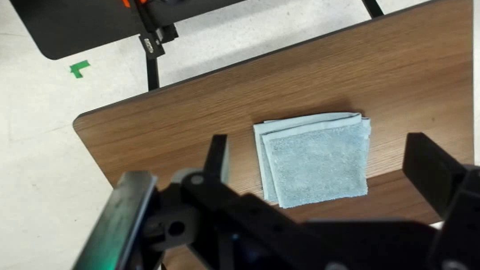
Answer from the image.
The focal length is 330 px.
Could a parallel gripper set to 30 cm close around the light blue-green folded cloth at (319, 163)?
yes

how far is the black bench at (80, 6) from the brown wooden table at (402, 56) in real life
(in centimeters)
approx. 46.6 cm

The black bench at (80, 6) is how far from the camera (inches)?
approx. 17.2 in

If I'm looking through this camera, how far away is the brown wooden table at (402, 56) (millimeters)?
approx. 506 mm

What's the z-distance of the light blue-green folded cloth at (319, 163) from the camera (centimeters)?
approx. 56.4 cm

